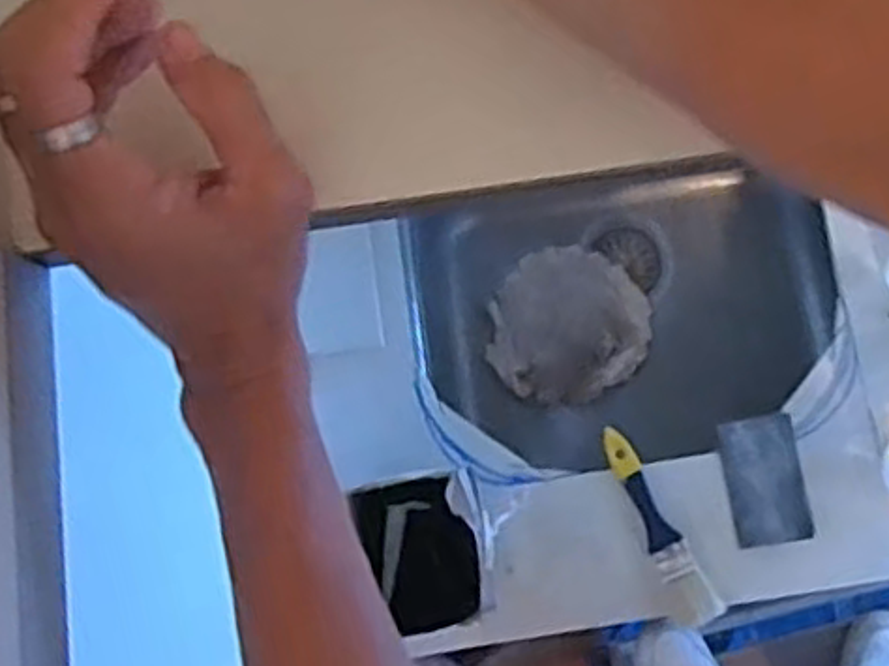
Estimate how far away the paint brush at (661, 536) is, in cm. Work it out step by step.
Edges: (602, 432), (713, 621)
Real span parallel to the image plane ≈ 19.5 cm
Span in the image = √((713 - 602)² + (621 - 432)²) = 219 px
Focal length ≈ 1060 px
Distance from the camera = focal length × real span / span in the image = 1060 × 19.5 / 219 = 94.4 cm
